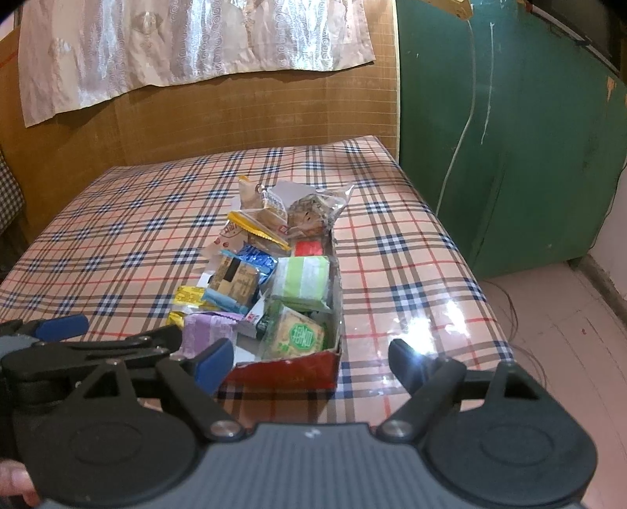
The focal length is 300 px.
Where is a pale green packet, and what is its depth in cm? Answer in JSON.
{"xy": [301, 278], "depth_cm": 28.1}
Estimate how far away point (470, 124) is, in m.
0.58
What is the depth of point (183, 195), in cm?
57.3
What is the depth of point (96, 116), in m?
0.73
